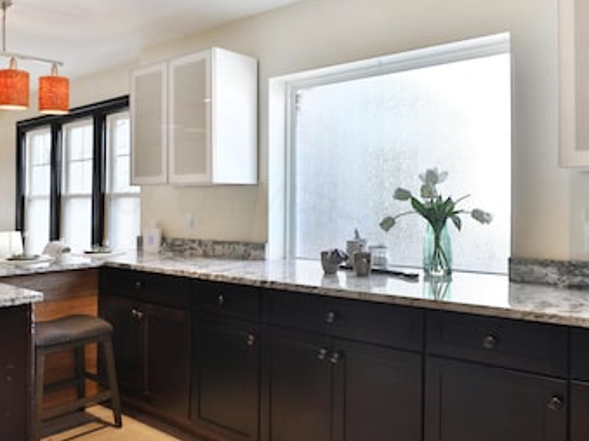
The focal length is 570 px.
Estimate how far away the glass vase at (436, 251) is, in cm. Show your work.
Edge pixels: (445, 225), (444, 278)
Actual size ~ 23.5 cm
Size in the image = sqrt((445 - 444)**2 + (278 - 225)**2) = 53 px
Distance = focal length * actual size / size in the image = 570 * 23.5 / 53 = 252.7 cm
